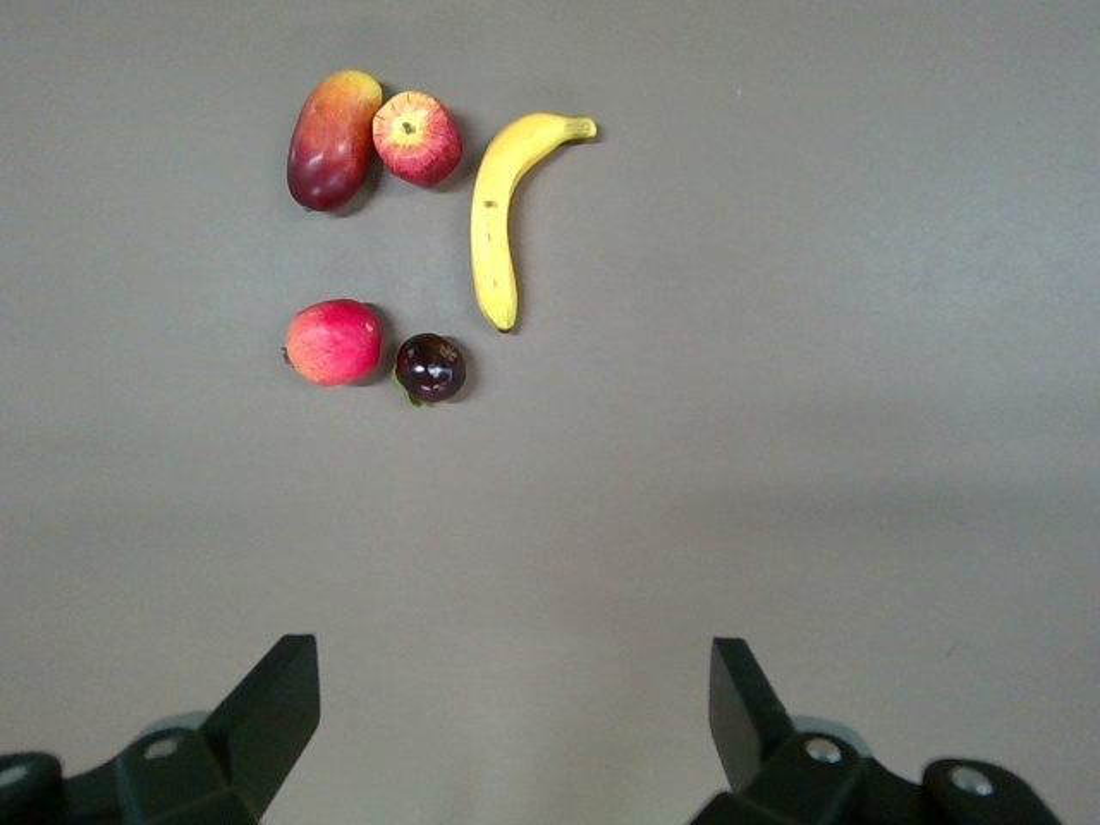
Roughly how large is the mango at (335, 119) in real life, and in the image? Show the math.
Actual size ≈ 11.5 cm
Edge pixels: (321, 209), (344, 70)
Size in pixels = √((344 − 321)² + (209 − 70)²) = 141 px
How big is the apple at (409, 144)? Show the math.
Actual size ≈ 6.6 cm
Edge pixels: (385, 164), (449, 112)
Size in pixels = √((449 − 385)² + (164 − 112)²) = 82 px
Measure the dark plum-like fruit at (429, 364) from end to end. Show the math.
Actual size ≈ 5.9 cm
Edge pixels: (429, 334), (429, 403)
Size in pixels = 403 − 334 = 69 px
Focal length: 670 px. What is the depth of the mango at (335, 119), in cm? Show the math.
Distance = focal length × actual size / size in pixels = 670 × 11.5 / 141 = 54.6 cm
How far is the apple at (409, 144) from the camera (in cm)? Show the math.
Distance = focal length × actual size / size in pixels = 670 × 6.6 / 82 = 53.9 cm
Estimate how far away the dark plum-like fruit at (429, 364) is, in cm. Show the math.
Distance = focal length × actual size / size in pixels = 670 × 5.9 / 69 = 57.3 cm
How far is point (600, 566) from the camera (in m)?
0.625
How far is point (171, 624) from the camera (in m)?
0.676
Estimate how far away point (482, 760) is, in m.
0.662
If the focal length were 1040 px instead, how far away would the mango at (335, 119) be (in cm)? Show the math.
Distance = focal length × actual size / size in pixels = 1040 × 11.5 / 141 = 84.8 cm
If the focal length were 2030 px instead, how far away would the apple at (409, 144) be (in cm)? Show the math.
Distance = focal length × actual size / size in pixels = 2030 × 6.6 / 82 = 163.4 cm
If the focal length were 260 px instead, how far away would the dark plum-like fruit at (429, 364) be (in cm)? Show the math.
Distance = focal length × actual size / size in pixels = 260 × 5.9 / 69 = 22.2 cm
